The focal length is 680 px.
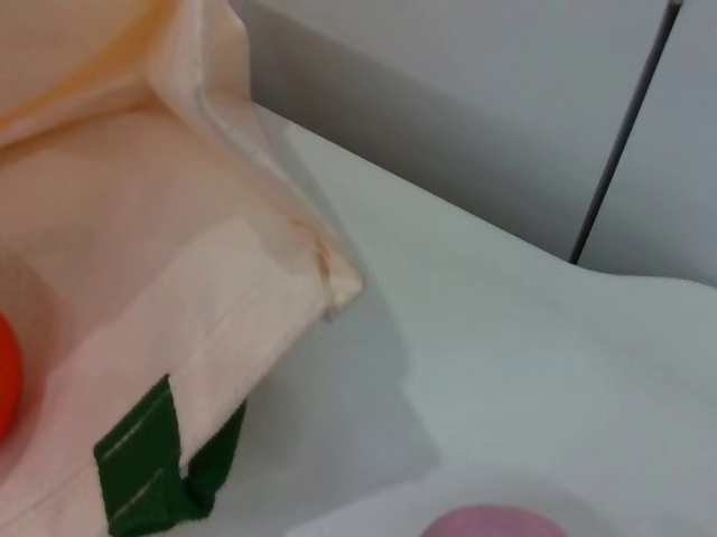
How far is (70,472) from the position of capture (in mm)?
241

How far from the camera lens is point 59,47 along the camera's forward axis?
0.868 feet

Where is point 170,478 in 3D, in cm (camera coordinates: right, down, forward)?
(-5.7, 6.1, 19.9)

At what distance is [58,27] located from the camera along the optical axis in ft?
0.84

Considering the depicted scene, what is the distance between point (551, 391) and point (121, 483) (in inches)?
6.18

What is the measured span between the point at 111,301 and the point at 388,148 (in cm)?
17.3

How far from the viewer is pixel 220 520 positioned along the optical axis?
0.24 m

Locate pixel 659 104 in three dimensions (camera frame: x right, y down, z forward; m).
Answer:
(0.110, -0.062, 0.258)

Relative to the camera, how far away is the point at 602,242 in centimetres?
32.4

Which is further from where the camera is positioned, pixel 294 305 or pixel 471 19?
pixel 471 19

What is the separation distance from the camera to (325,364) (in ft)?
0.89

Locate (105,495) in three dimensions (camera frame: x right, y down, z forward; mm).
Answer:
(-82, 71, 216)

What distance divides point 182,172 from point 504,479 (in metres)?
0.17

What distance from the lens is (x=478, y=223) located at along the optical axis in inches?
12.31

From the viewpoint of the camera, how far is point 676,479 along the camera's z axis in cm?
24.2

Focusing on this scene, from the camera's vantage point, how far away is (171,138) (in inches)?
11.30

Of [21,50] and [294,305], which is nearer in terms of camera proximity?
[294,305]

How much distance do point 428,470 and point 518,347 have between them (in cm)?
6.3

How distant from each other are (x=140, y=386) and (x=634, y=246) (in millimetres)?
221
